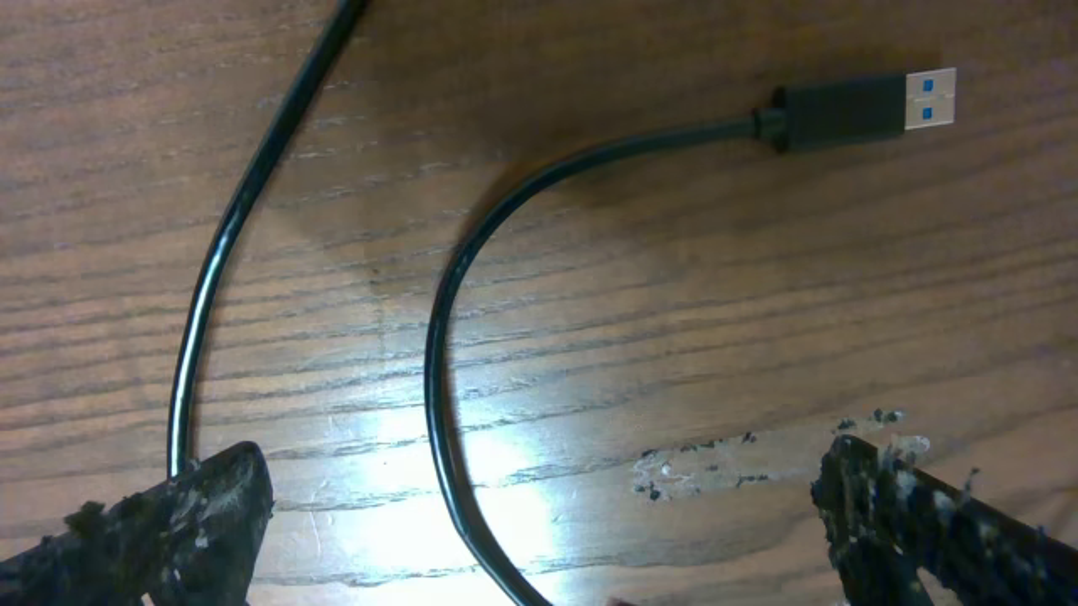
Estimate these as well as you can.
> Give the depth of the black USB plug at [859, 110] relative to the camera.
12.3 cm
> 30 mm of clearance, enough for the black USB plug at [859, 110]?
Yep
